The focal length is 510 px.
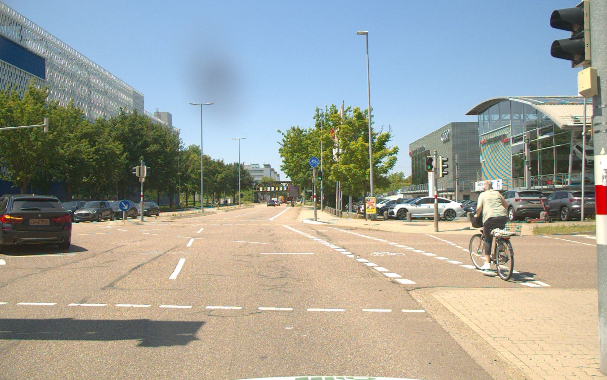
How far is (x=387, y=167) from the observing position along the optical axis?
101ft

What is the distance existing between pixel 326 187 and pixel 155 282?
46254mm

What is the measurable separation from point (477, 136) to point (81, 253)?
68.4 m

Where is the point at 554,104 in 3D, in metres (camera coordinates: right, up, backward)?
(21.93, 6.93, -45.43)

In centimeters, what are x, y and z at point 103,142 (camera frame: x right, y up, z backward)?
(-2635, 537, -6561)

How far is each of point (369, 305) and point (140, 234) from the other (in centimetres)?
1501

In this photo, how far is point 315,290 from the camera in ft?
26.3

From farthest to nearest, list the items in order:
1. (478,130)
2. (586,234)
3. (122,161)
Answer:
1. (122,161)
2. (478,130)
3. (586,234)

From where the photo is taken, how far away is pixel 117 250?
13.9m

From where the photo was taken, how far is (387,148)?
3309cm

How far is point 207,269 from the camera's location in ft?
33.7

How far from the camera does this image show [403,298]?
7.44 metres

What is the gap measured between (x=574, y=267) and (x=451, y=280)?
10.5 ft

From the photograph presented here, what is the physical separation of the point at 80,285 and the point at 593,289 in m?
8.37

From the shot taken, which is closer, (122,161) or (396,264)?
(396,264)

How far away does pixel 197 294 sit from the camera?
304 inches

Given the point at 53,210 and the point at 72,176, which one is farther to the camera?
the point at 72,176

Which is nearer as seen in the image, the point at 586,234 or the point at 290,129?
the point at 586,234

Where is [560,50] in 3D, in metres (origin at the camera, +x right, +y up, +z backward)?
(2.37, 1.22, -4.80)

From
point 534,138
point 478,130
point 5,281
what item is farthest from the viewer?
point 478,130

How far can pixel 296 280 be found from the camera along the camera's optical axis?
9.08 metres

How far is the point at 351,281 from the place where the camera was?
8.82m

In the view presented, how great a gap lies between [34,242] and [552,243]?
46.9 ft
